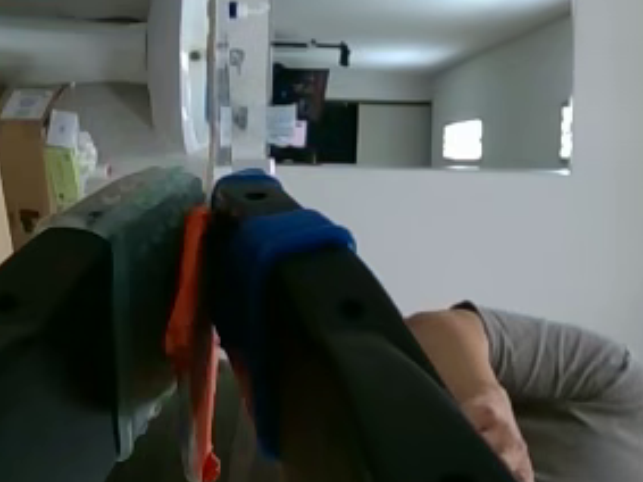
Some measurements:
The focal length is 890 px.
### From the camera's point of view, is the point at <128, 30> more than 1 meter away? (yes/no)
Yes

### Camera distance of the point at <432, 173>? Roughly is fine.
About 2.6 meters

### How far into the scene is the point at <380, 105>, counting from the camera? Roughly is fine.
About 2.7 meters

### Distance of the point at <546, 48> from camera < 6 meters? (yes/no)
Yes

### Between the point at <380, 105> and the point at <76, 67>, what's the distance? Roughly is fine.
About 0.9 meters

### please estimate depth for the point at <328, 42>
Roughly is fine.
About 2.6 meters

